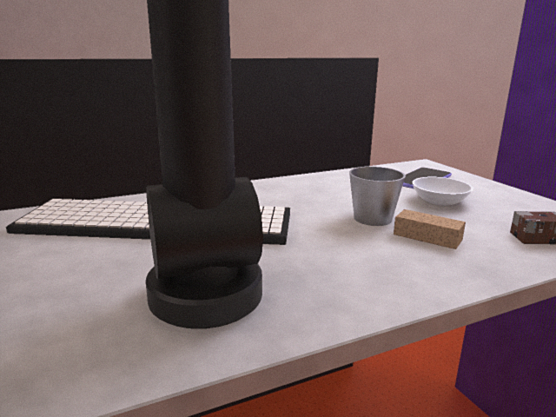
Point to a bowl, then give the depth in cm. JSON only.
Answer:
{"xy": [441, 188], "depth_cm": 89.9}

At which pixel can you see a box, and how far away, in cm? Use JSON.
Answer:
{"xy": [429, 228], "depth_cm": 67.9}

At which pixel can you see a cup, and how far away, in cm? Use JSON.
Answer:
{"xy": [375, 195], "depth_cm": 72.0}

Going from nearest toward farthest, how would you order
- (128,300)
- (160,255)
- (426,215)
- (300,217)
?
(160,255)
(128,300)
(426,215)
(300,217)

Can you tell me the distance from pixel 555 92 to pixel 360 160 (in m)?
0.539

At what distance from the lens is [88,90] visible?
1.021m

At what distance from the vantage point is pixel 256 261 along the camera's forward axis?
50.0 cm

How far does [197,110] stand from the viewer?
42.8 centimetres

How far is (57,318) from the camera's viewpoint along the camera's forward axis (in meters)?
0.490

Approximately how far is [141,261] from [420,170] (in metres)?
0.690

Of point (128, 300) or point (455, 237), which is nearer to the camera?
point (128, 300)

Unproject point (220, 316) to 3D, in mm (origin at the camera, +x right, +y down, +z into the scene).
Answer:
(-60, 113, 471)

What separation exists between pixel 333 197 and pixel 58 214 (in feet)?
1.607

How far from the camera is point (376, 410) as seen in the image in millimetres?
1498

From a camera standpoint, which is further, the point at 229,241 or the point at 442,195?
the point at 442,195

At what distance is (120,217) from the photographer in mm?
725

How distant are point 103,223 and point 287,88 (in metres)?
0.697

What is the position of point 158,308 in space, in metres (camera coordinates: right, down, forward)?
(-0.127, 0.107, 0.480)

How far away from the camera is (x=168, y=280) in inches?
19.73

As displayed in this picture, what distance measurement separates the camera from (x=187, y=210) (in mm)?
452
